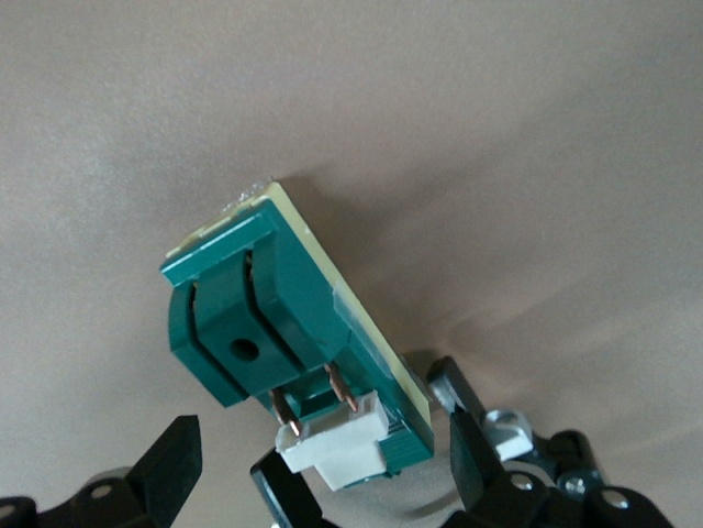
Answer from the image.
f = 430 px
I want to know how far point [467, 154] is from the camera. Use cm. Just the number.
14
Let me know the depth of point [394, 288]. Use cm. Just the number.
17
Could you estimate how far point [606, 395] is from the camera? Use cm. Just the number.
19
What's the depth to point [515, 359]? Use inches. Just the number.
7
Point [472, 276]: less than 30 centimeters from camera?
Yes.
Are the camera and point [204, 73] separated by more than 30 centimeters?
No.
